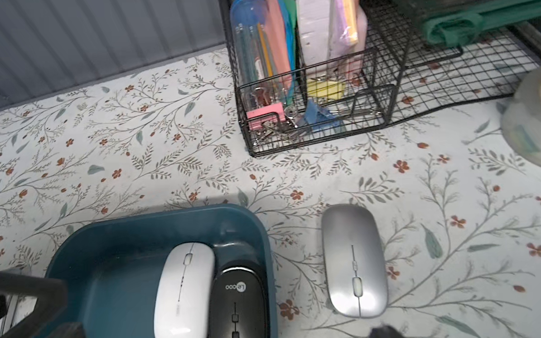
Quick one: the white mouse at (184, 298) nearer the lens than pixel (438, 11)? yes
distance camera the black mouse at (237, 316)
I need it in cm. approximately 29.0 cm
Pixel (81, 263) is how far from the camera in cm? approximately 33.1 cm
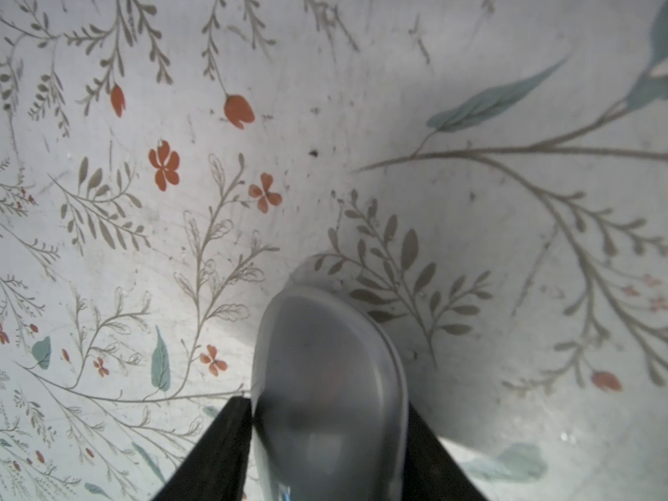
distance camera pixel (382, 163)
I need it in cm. approximately 8.1 cm
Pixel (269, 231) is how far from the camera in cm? approximately 9.8 cm
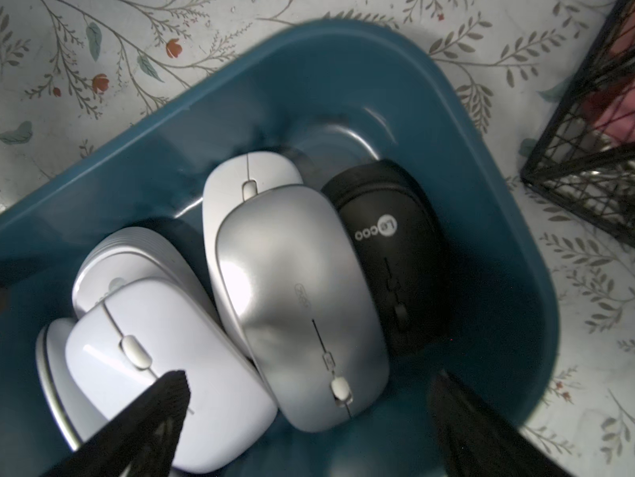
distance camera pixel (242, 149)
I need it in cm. approximately 14.6 cm
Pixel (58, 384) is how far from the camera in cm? approximately 12.2 cm
